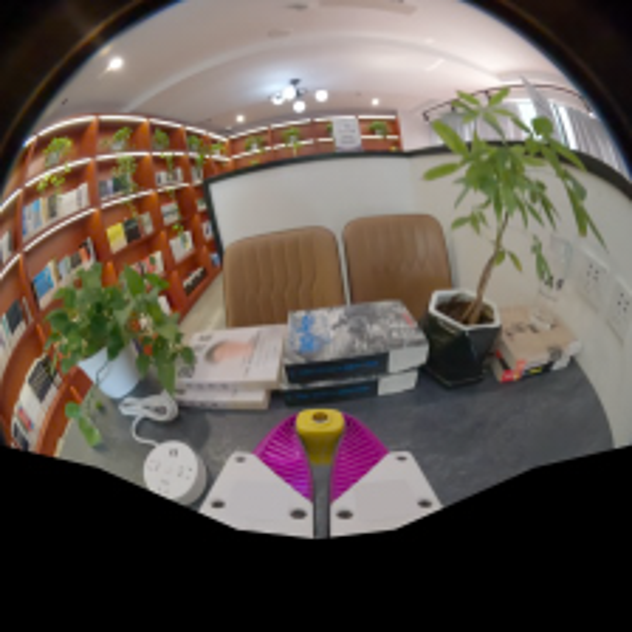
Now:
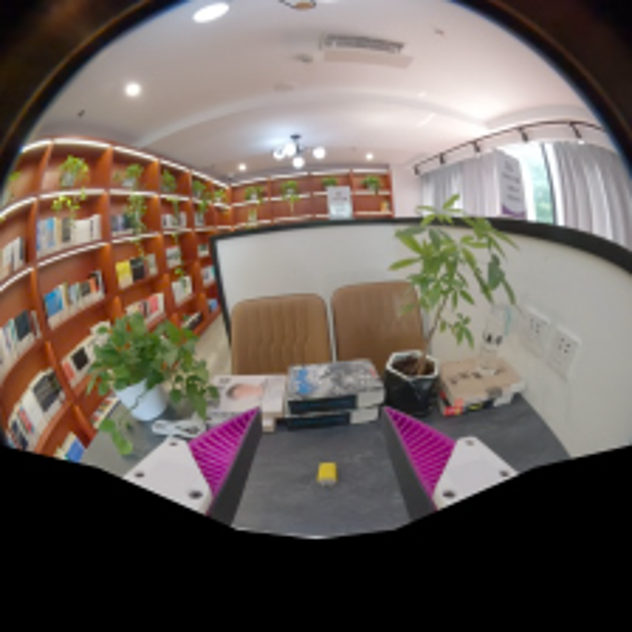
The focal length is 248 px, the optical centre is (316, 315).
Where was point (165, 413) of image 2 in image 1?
[136, 388]
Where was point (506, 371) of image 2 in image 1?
[560, 326]
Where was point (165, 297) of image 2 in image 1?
[163, 256]
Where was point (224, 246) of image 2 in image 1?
[218, 188]
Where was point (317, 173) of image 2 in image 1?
[320, 119]
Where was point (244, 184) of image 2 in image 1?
[243, 136]
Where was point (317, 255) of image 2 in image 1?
[324, 190]
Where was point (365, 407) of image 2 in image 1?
[399, 371]
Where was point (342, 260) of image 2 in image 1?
[353, 195]
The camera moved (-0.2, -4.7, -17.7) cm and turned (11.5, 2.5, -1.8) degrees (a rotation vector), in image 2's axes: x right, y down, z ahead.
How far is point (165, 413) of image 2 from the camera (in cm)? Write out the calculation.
Match in image 1: (136, 388)
Lens distortion: too large to triangulate
Depth ≈ 54.9 cm
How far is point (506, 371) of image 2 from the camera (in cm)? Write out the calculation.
Match in image 1: (560, 326)
Lens distortion: too large to triangulate
Depth ≈ 50.0 cm
